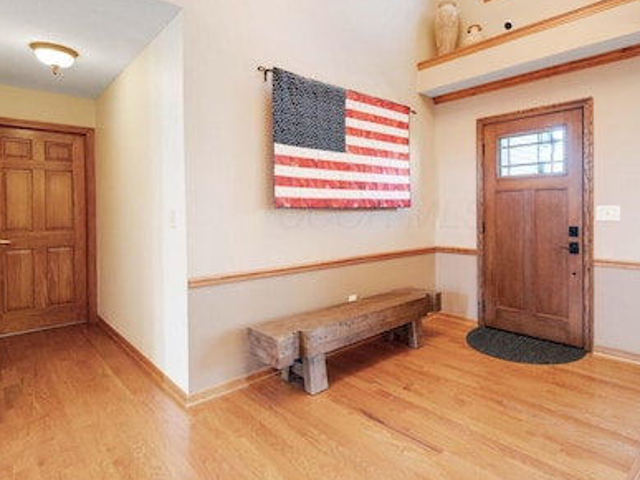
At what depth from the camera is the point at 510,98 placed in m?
3.35

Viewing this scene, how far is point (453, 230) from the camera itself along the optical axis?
3987mm

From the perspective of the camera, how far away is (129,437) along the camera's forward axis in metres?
2.35

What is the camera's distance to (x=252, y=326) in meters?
2.83

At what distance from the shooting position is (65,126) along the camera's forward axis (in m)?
4.26

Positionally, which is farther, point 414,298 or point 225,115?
point 414,298

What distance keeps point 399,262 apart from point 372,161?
106cm

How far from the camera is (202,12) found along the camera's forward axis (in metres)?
2.52

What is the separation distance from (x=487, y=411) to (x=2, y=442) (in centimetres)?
262

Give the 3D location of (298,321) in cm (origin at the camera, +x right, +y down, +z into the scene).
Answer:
(-11, 56, 283)

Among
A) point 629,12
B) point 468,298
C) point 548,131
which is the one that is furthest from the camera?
point 468,298

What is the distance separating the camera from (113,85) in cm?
378

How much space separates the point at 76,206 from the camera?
4432mm

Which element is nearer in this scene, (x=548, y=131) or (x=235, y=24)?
(x=235, y=24)

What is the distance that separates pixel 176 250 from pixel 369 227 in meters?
1.60

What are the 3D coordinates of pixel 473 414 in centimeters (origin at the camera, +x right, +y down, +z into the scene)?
(93, 102, 224)

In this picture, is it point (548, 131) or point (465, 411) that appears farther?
point (548, 131)

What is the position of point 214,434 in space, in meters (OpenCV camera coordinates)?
(-0.54, 1.04, 2.31)

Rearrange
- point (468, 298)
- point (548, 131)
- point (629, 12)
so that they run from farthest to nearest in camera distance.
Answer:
point (468, 298)
point (548, 131)
point (629, 12)

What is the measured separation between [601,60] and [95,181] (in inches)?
194

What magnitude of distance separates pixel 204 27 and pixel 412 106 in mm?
2117

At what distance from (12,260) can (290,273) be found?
2.90 meters

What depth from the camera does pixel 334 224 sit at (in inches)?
128
